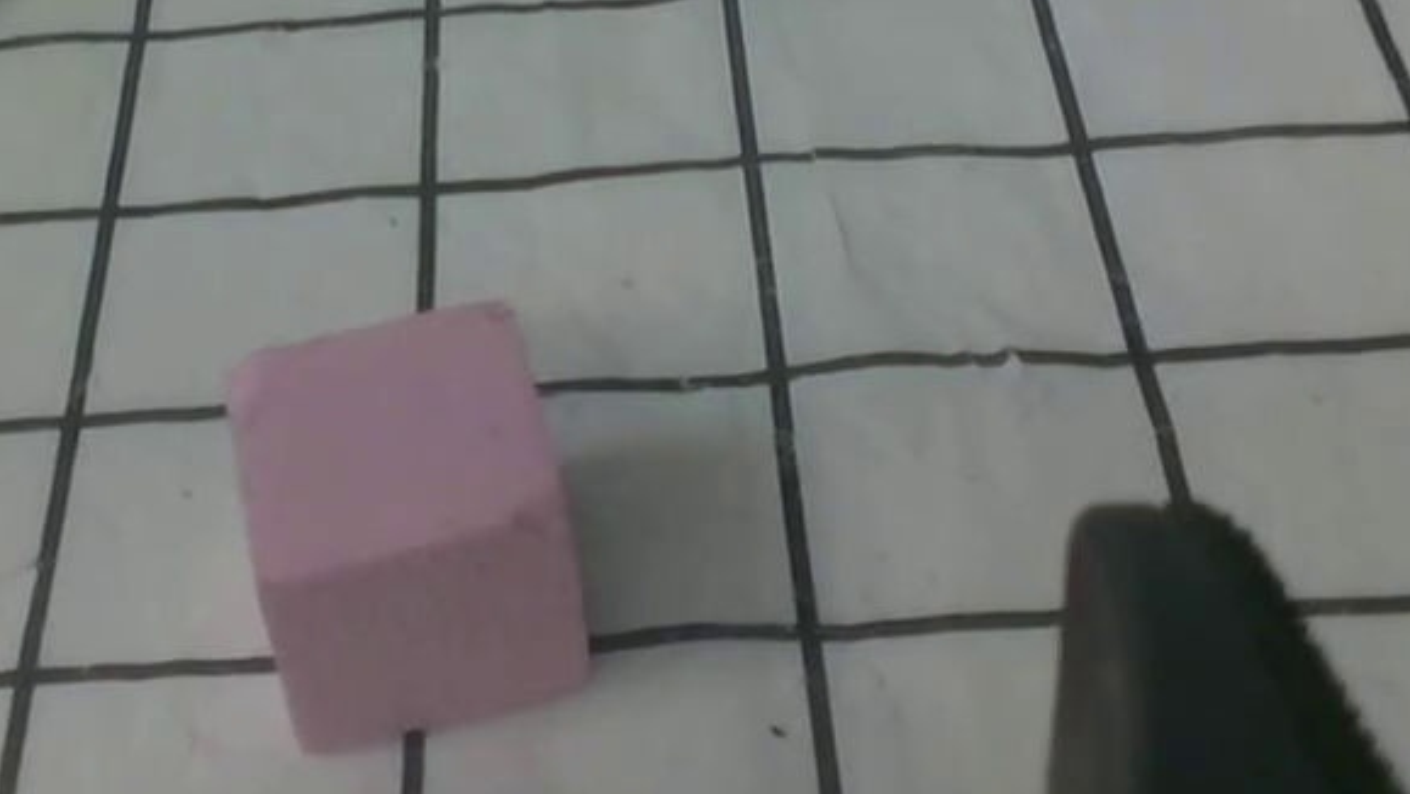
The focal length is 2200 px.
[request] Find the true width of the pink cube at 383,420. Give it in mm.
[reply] about 34 mm
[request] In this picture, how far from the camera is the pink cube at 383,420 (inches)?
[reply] about 9.8 in
